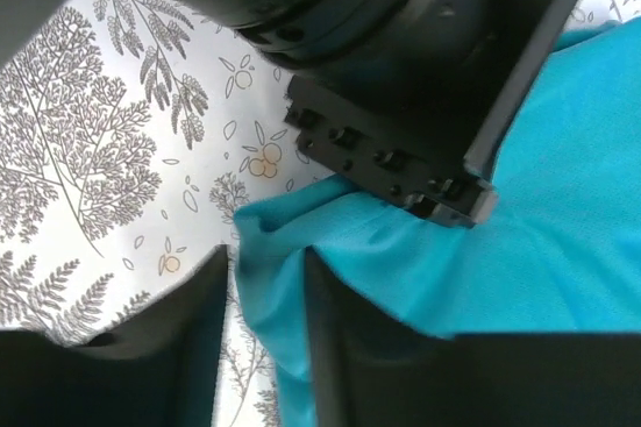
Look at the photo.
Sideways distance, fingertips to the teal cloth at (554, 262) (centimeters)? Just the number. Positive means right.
12.5
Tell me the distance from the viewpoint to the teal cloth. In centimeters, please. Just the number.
19.6
